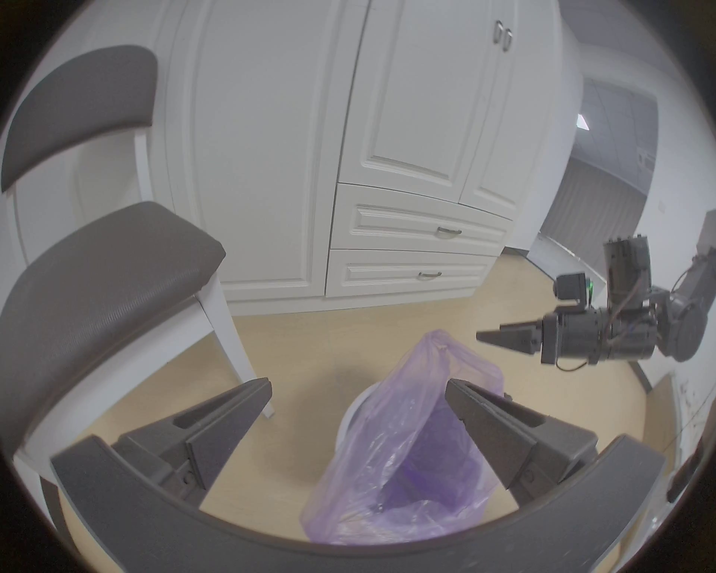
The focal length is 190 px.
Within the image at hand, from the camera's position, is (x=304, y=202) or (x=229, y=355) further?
(x=304, y=202)

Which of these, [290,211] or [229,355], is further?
[290,211]

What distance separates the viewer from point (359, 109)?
329mm

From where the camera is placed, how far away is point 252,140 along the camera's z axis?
1.022 feet

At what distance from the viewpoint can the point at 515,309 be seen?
949 mm

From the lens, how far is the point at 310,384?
482 mm

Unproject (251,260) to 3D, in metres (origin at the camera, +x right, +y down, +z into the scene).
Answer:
(-0.292, -0.072, 0.488)

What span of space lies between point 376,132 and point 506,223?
2.194 ft

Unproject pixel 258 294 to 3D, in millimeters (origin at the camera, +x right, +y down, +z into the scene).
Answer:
(-310, 24, 563)

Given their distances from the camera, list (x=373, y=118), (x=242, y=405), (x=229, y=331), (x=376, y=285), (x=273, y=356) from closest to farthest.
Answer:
(x=242, y=405) → (x=229, y=331) → (x=373, y=118) → (x=273, y=356) → (x=376, y=285)

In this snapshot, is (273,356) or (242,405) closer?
(242,405)

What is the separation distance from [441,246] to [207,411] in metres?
0.718

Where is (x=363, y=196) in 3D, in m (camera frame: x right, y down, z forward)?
(0.014, -0.230, 0.465)

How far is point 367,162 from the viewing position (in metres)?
0.414

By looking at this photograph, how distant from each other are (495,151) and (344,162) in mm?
504

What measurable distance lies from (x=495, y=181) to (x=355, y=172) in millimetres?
507

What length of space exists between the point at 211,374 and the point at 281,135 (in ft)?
2.028

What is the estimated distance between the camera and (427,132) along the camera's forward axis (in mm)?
393

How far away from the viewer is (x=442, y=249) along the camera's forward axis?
26.00 inches

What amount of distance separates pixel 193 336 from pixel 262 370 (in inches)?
15.17

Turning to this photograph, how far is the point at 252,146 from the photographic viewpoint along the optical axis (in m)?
0.318

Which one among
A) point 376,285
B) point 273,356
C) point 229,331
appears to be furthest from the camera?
point 376,285

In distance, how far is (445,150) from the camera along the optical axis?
433 millimetres
